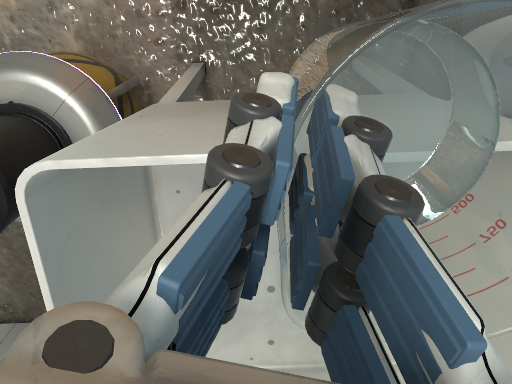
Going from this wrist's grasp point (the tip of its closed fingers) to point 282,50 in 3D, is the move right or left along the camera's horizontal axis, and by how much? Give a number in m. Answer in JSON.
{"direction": "right", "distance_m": 0.057}

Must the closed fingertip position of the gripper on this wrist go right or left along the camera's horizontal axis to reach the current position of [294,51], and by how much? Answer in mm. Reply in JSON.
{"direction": "right", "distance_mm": 88}

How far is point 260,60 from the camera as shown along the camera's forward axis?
1144 mm

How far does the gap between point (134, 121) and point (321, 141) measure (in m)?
0.42

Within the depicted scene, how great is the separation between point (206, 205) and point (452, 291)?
0.04m

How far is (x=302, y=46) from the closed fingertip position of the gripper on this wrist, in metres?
1.06

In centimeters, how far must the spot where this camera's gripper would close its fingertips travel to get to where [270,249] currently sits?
59.8

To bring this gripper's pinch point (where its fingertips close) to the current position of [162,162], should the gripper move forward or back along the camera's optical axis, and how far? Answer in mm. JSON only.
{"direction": "forward", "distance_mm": 202}

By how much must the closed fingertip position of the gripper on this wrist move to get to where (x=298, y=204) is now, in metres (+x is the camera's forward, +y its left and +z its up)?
(0.001, -0.002, -0.014)

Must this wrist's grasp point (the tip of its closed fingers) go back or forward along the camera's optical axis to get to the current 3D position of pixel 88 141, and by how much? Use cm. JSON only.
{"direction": "forward", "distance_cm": 26.5}

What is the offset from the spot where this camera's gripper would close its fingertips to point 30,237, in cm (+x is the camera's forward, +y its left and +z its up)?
(22.9, 20.9, -4.9)

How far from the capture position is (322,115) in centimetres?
13.3

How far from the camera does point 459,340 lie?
6.7cm

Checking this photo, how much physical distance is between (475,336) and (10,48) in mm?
1324

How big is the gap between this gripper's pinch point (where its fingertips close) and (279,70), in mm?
1055

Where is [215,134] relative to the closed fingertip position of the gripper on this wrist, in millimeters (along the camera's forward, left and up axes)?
(270, 52, 46)

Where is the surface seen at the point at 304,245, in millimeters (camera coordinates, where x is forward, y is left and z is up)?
(124, -14, -15)

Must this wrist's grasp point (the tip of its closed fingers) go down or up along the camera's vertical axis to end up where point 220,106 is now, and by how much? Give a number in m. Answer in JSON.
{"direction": "up", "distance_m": 0.108}

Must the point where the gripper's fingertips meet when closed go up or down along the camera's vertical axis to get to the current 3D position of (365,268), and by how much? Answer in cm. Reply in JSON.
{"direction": "down", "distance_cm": 2.6}

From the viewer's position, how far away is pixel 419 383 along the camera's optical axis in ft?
0.24
